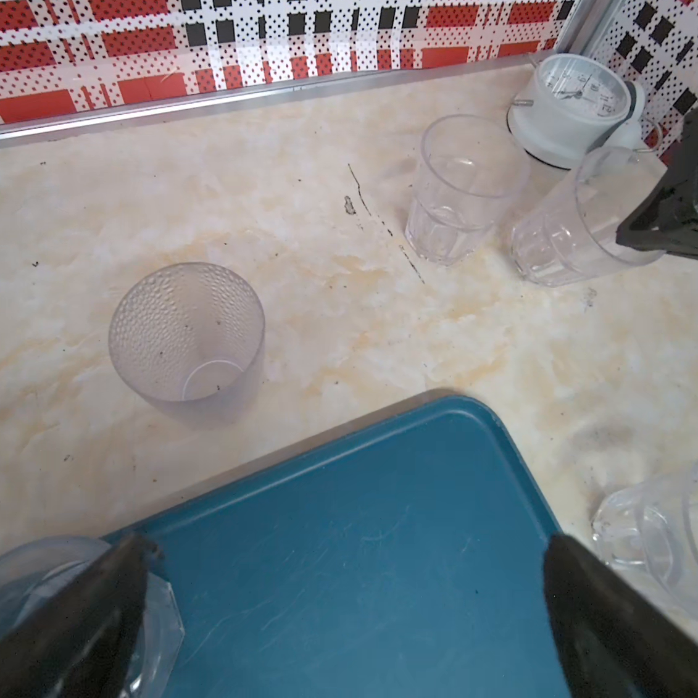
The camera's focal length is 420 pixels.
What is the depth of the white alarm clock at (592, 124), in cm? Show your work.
Actual size ≈ 12.1 cm
Edges: (525, 85), (630, 147)
Size in pixels = sqrt((630 - 525)^2 + (147 - 85)^2) = 122 px
Depth = focal length * actual size / size in pixels = 420 * 12.1 / 122 = 41.7 cm
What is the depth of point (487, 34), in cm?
54.4
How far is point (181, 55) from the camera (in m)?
0.444
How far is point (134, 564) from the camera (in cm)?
9.2
